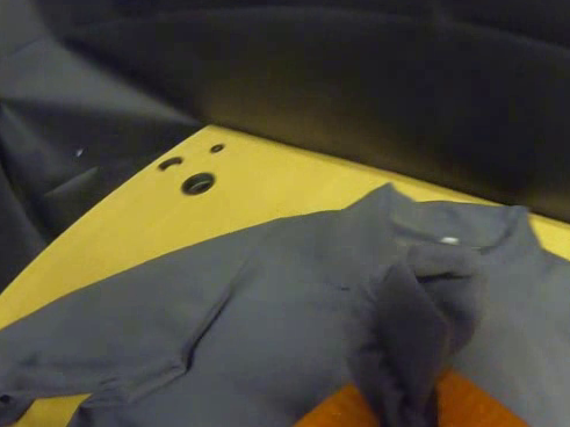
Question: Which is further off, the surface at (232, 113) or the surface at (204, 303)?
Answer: surface at (232, 113)

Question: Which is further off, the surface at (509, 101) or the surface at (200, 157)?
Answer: surface at (200, 157)

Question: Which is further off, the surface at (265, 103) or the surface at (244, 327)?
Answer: surface at (265, 103)

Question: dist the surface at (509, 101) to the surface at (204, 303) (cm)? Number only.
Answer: 33.8

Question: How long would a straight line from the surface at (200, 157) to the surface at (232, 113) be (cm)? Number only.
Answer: 10.4

